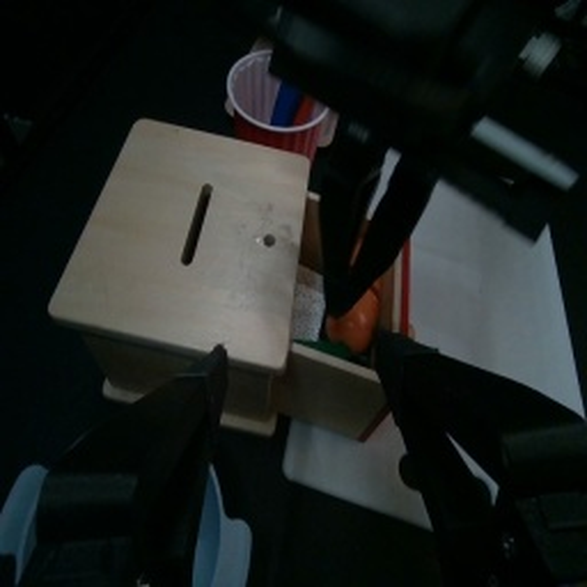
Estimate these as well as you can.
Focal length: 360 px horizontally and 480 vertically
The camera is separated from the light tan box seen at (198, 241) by 252 millimeters.
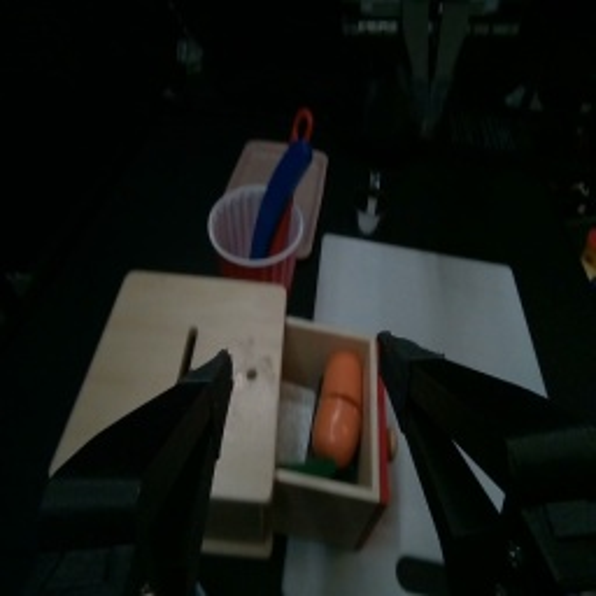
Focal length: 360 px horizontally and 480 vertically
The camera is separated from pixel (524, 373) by 419 millimeters.
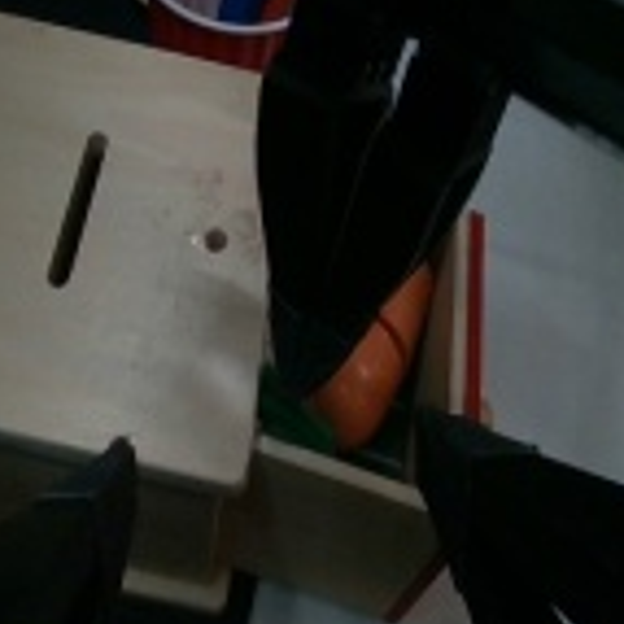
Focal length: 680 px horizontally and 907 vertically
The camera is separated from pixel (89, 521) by 110 millimeters.
